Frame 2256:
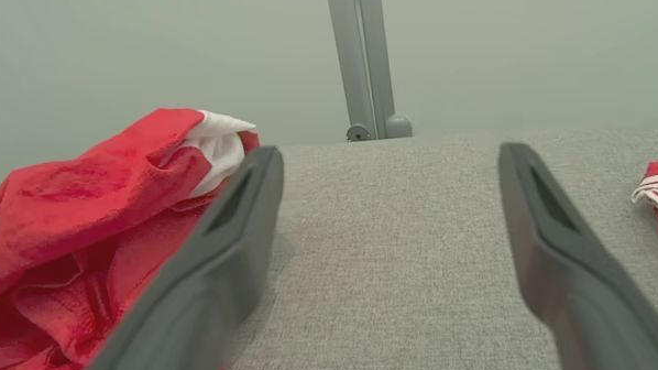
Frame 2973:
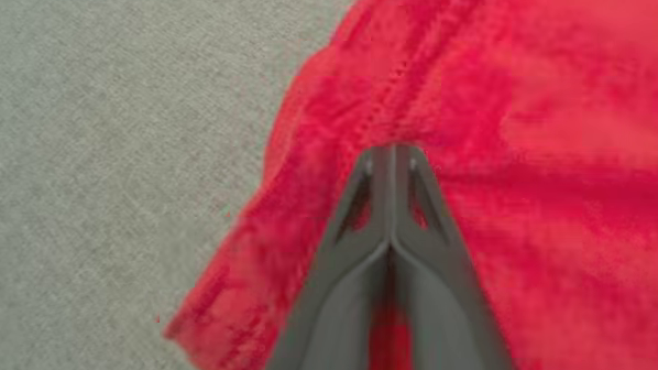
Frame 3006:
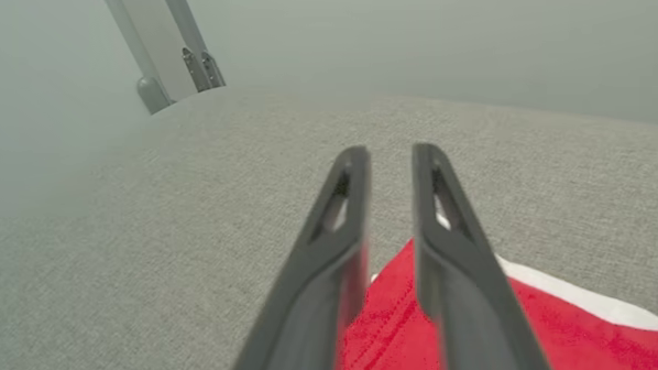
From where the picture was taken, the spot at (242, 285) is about 32cm away.
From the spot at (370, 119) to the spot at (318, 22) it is 49cm.
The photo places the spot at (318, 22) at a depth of 88cm.
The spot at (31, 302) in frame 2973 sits 18cm from the camera.
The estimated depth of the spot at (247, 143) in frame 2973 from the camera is 17cm.
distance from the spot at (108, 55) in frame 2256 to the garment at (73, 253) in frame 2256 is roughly 67cm
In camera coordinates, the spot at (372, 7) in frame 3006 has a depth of 79cm.
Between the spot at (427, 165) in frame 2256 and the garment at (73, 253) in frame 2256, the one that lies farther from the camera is the spot at (427, 165) in frame 2256.
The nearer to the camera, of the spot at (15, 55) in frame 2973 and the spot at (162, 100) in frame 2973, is the spot at (162, 100) in frame 2973.
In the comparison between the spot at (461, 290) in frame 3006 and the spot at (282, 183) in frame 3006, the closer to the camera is the spot at (461, 290) in frame 3006.
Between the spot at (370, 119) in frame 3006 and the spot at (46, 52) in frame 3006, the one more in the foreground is the spot at (370, 119) in frame 3006.
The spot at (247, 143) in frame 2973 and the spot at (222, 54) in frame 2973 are 5cm apart.
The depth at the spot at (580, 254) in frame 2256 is 8cm.
